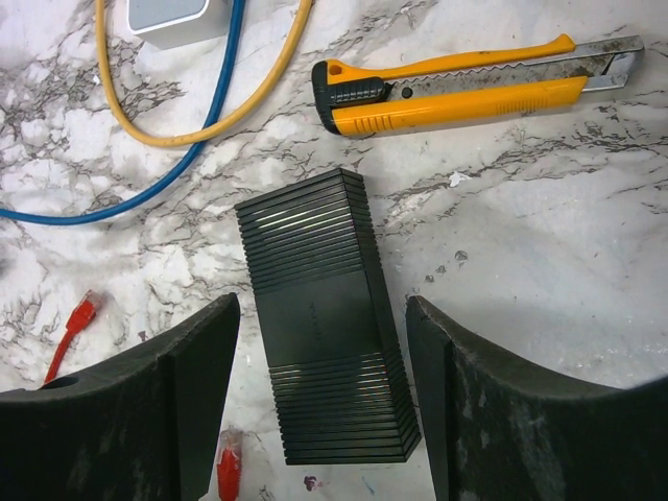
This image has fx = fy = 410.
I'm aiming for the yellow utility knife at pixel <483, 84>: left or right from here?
right
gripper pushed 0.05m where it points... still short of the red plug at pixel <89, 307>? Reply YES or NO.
YES
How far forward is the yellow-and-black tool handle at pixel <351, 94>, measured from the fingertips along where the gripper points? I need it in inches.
4.2
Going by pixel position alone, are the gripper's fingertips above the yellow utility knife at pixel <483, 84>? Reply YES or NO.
NO
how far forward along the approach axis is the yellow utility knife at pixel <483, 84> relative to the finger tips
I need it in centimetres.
9.4
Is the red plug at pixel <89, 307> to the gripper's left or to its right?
left
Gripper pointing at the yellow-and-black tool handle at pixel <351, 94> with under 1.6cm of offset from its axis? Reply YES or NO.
NO
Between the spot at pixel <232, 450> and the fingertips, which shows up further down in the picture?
the spot at pixel <232, 450>
